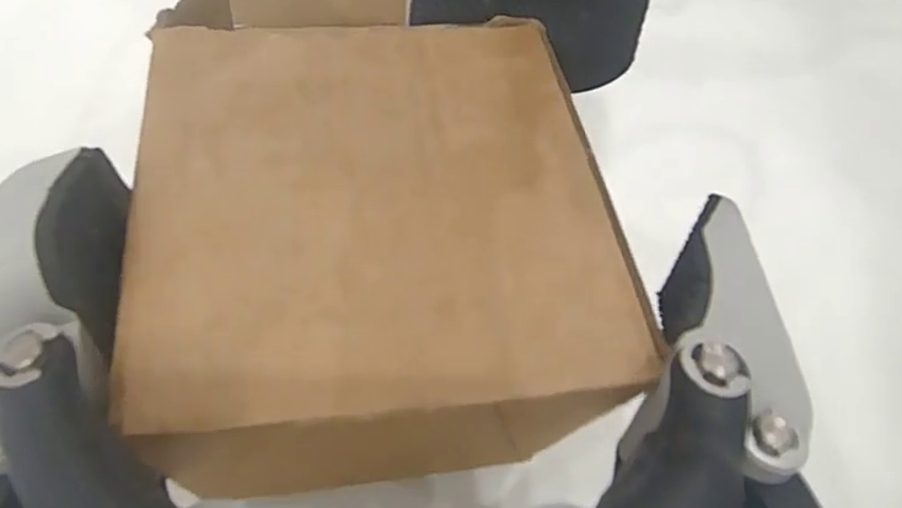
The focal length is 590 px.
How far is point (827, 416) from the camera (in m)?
0.161
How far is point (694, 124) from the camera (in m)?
0.220
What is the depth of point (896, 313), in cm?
18.1
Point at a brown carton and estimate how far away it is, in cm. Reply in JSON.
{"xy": [365, 233], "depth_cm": 9.0}
